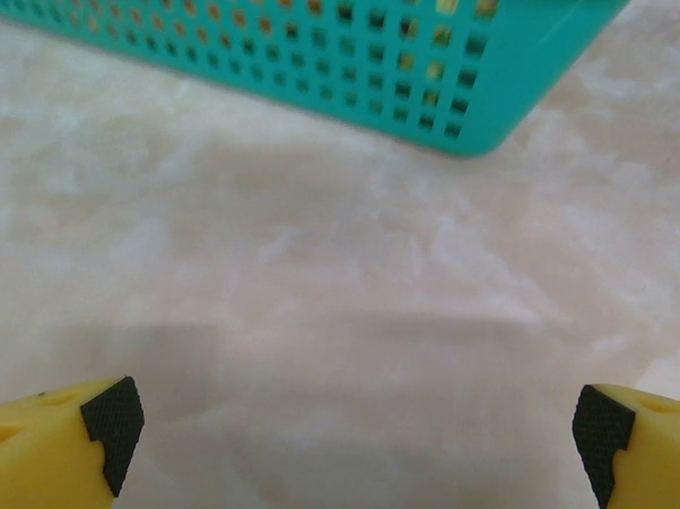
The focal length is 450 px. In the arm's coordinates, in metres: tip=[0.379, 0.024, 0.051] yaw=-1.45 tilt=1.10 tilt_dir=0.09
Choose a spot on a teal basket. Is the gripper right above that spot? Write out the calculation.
Teal basket: pixel (433, 56)
Going straight down, the gripper lands at: (347, 446)
Error right in the picture ≈ 0.023 m
Error up in the picture ≈ 0.106 m
Picture right, in the arm's axes = (cos(yaw), sin(yaw)) = (cos(-1.45), sin(-1.45)) = (0.121, -0.993)
Picture up, in the arm's axes = (-sin(yaw), cos(yaw)) = (0.993, 0.121)
Move = error right × picture right + error up × picture up = 0.023 × (0.121, -0.993) + 0.106 × (0.993, 0.121) = (0.108, -0.010) m
New position = tip + move = (0.379, 0.024) + (0.108, -0.010) = (0.487, 0.014) m
Length of the move = √(0.108² + (-0.010)²) = 0.108 m
Lined up (within 0.02 m)? 0.108 ≥ 0.02, so no
